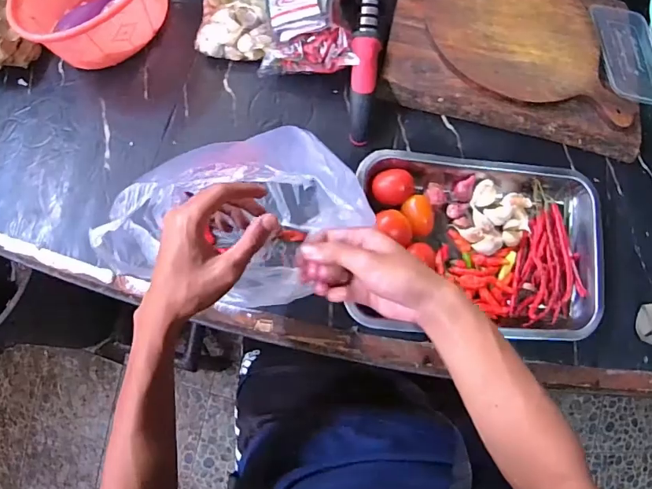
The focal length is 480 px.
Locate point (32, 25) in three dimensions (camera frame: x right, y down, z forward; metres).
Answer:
(-0.469, -0.336, 0.604)

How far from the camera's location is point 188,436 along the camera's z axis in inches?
51.01

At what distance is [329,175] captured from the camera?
0.470 meters

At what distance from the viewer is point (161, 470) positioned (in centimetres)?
39.5

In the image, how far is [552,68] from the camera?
555 millimetres

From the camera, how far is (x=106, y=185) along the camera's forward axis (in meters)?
0.588

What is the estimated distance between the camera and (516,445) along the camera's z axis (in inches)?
15.74

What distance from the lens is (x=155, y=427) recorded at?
15.53 inches

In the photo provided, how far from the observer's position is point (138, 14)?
0.582m

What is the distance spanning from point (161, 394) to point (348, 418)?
0.784 feet

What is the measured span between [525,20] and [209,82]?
45.4 centimetres

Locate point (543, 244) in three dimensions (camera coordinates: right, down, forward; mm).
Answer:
(257, 5, 531)

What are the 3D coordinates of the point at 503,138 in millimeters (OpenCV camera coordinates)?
(233, -132, 589)

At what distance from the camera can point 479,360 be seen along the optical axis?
16.52 inches
